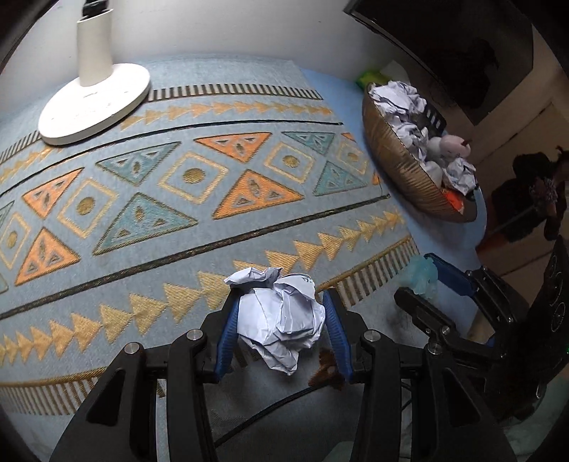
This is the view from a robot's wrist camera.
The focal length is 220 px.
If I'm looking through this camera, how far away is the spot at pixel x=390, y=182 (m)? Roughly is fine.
~0.27 meters
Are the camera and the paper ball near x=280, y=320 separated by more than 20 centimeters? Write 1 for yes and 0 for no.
0
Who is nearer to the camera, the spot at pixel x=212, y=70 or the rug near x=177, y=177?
the rug near x=177, y=177
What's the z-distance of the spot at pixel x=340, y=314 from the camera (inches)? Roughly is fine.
~4 inches
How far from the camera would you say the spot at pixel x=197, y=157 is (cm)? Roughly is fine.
~17 centimeters
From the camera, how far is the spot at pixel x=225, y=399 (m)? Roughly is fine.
~0.11 meters
